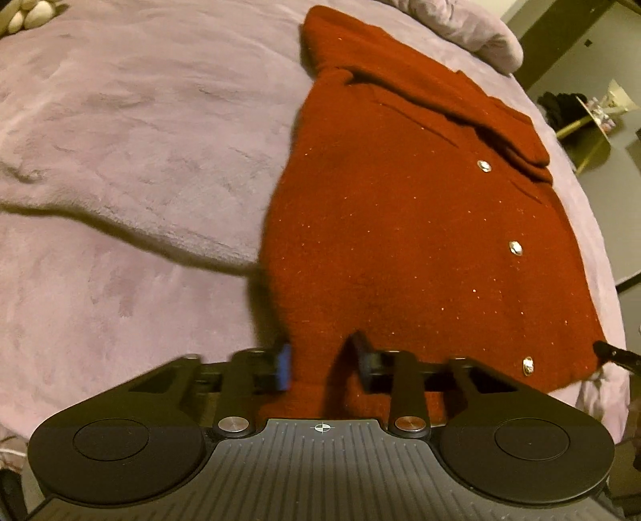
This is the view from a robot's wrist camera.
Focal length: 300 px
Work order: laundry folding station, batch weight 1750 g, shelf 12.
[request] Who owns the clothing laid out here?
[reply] I can't tell from the photo who owns the clothing.
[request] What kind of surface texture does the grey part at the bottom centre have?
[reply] It has a ribbed surface with narrow parallel ridges.
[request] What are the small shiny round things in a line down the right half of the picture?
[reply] Buttons on a garment
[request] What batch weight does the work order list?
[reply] The work order lists a batch weight of 1750 g.
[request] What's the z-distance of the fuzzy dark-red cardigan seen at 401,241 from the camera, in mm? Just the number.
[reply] 193
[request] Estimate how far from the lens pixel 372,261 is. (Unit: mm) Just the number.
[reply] 178
